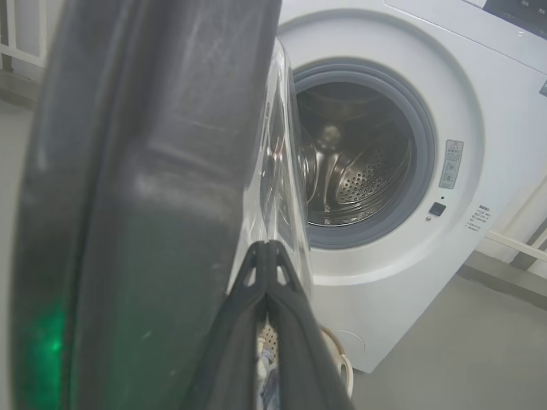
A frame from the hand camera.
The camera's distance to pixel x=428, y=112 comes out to forty-two centimetres.
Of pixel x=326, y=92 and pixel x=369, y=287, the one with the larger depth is pixel x=369, y=287.
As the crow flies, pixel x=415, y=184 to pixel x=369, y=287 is twenty-two centimetres.
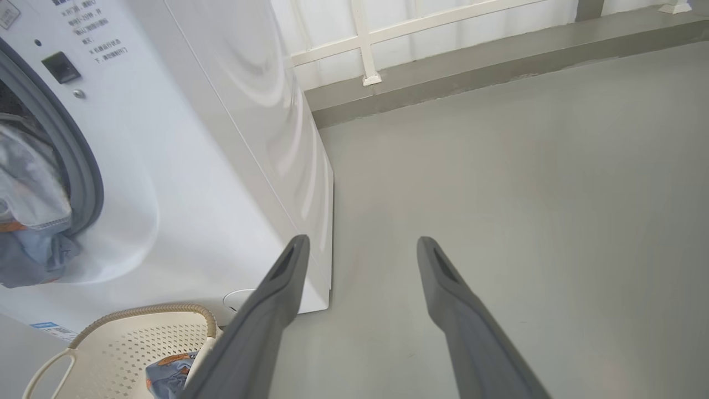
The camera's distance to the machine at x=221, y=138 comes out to twenty-six centimetres.
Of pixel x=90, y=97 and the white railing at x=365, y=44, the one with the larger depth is the white railing at x=365, y=44.
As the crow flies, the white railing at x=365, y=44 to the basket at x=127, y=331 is ninety-nine centimetres.
